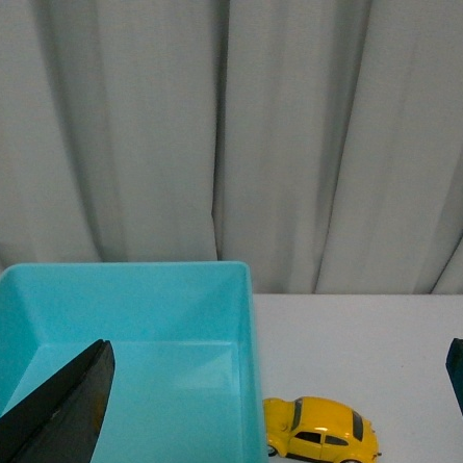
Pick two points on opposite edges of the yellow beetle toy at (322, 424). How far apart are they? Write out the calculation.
Physical size ≈ 4.9 cm
Edge pixels: (315, 461), (328, 399)
Size in the image = √((328 − 315)² + (461 − 399)²) = 63 px
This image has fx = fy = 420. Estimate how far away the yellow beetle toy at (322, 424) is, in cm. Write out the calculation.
Depth = focal length × physical size / size in the image = 420 × 4.9 / 63 = 32.7 cm
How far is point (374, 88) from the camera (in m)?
0.38
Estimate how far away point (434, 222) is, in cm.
47.2
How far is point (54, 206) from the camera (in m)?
0.45
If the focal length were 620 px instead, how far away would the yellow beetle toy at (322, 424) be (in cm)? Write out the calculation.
Depth = focal length × physical size / size in the image = 620 × 4.9 / 63 = 48.2 cm
